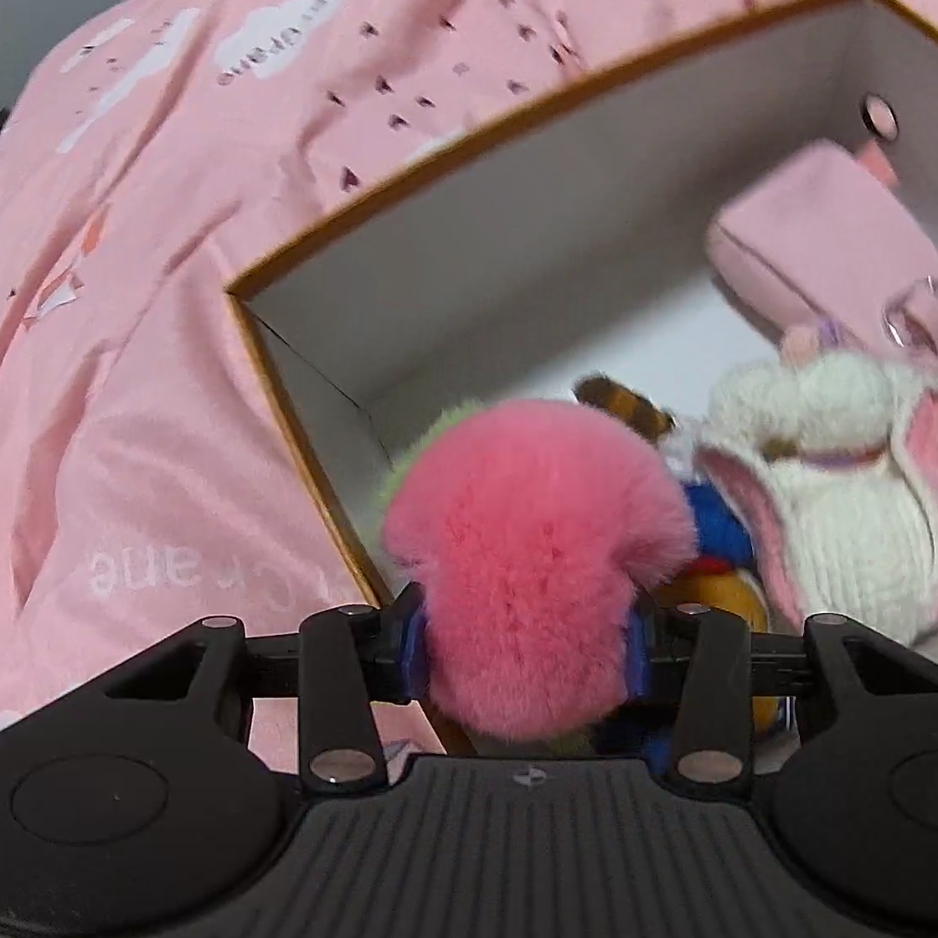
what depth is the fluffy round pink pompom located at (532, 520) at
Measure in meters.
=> 0.119 m
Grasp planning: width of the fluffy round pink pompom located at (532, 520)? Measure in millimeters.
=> 59 mm
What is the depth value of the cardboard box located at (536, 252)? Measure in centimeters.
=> 25.8 cm
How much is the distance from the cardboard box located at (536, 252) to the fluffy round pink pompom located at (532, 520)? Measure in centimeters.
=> 16.8 cm
